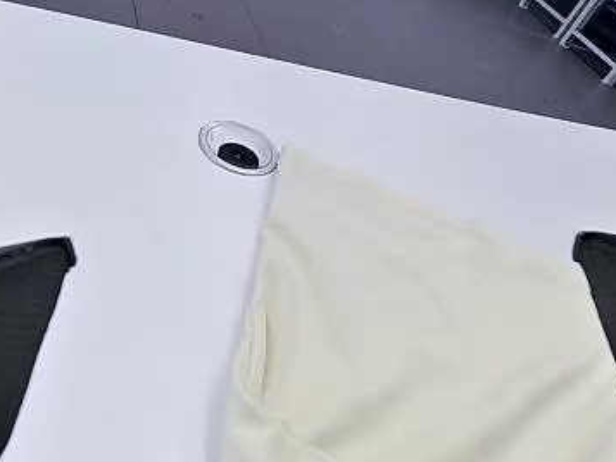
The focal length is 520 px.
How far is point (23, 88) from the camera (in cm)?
34.6
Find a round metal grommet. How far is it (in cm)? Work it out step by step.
Location: (235, 147)
Edge pixels: (198, 135), (277, 161)
Size in pixels = √((277 - 198)² + (161 - 135)²) = 83 px
True size ≈ 6.0 cm
Depth = focal length · true size / size in pixels = 520 · 6.0 / 83 = 37.6 cm
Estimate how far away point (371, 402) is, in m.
0.284
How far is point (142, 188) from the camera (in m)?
0.328
